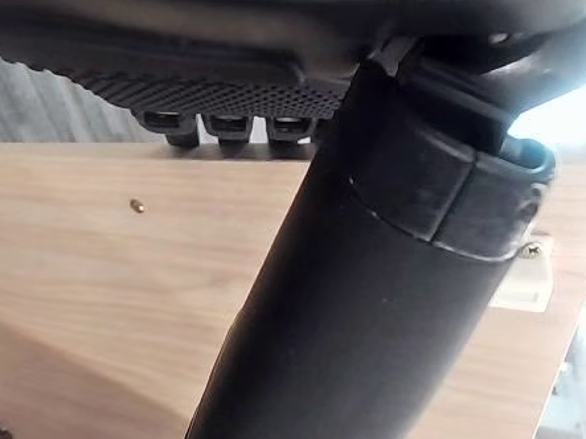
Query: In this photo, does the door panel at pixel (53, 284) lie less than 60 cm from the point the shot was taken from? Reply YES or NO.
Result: YES
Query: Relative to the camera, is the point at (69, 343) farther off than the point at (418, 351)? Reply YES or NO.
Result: YES
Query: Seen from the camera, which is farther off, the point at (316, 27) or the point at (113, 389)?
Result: It's the point at (113, 389).
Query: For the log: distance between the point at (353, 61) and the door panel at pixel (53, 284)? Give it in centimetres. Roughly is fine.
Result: It comes to 27 cm.
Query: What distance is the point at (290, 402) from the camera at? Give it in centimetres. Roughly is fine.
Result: It's about 7 cm away.
